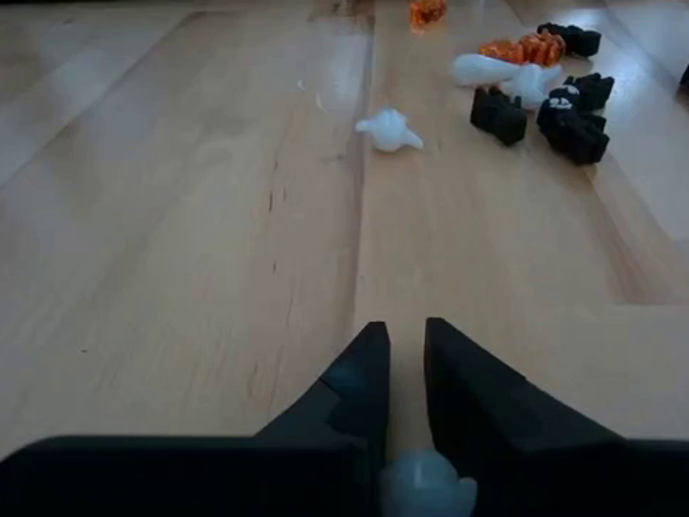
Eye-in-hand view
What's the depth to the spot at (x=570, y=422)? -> 2.4 in.
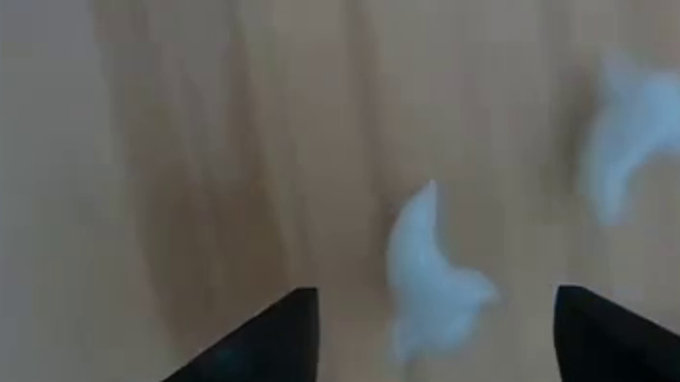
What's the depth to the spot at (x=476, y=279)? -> 5.1 in.
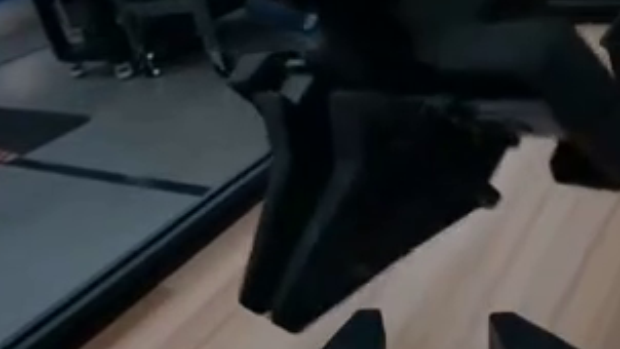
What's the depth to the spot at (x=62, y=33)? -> 163.5 in.
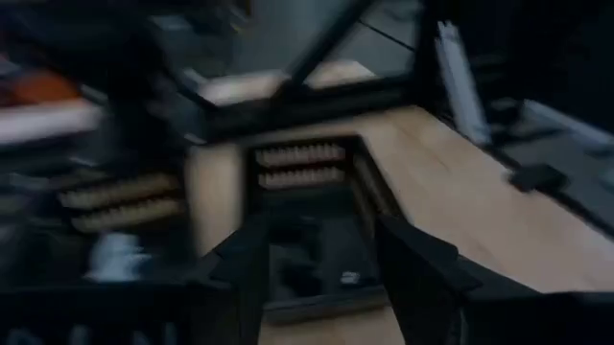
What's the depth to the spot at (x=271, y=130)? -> 14.6 in.
